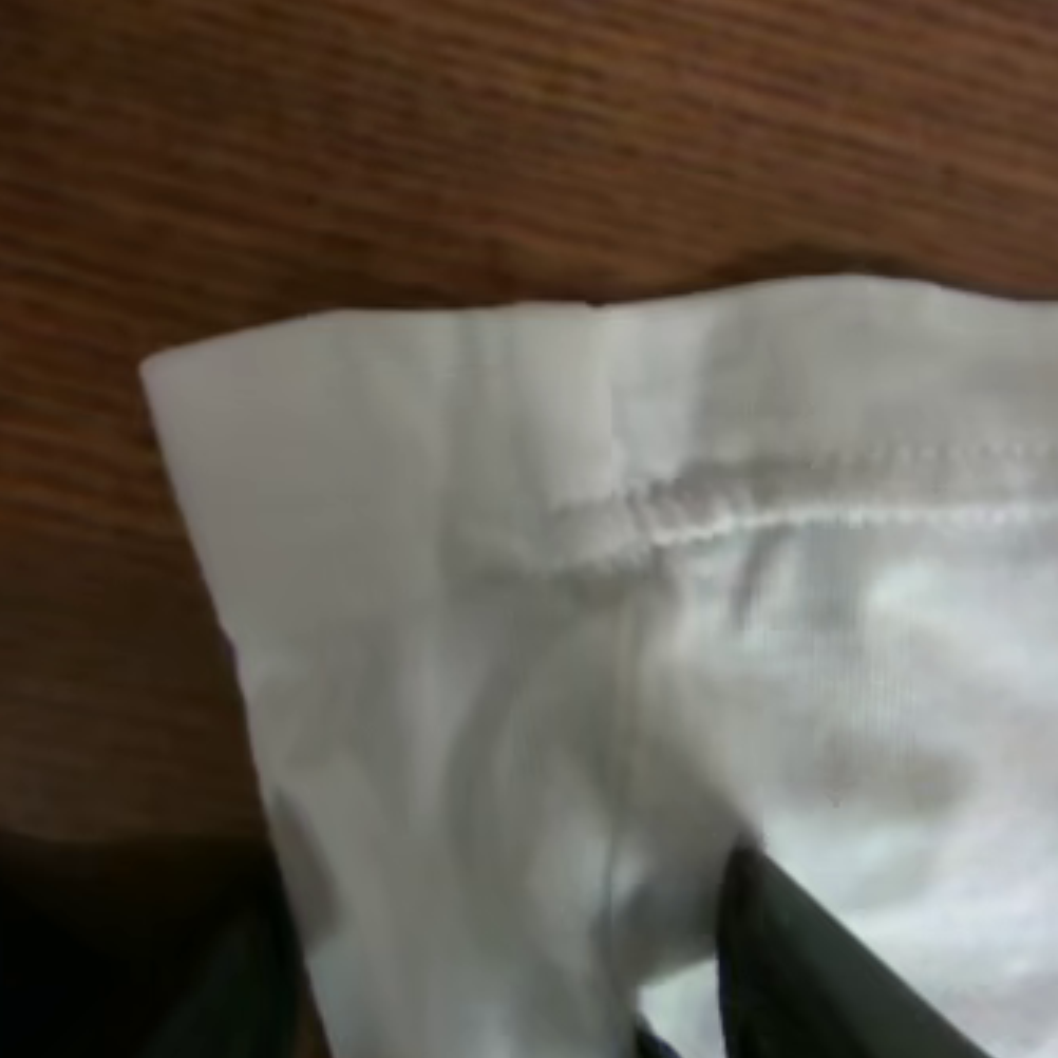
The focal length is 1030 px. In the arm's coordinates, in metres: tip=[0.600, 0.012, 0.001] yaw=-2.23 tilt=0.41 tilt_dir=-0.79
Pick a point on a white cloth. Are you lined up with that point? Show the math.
White cloth: pixel (977, 593)
Going straight down, the gripper lands at: (501, 907)
Error right in the image ≈ 0.043 m
Error up in the image ≈ 0.029 m
Image right, in the arm's axes = (cos(yaw), sin(yaw)) = (cos(-2.23), sin(-2.23)) = (-0.612, -0.790)
Image up, in the arm's axes = (-sin(yaw), cos(yaw)) = (0.790, -0.612)
Move = error right · image right + error up · image up = 0.043 · (-0.612, -0.790) + 0.029 · (0.790, -0.612) = (-0.003, -0.052) m
Goal = tip + move = (0.600, 0.012) + (-0.003, -0.052) = (0.597, -0.040) m
Length of the move = √((-0.003)² + (-0.052)²) = 0.052 m
Lined up (within 0.02 m)? 0.052 ≥ 0.02, so no
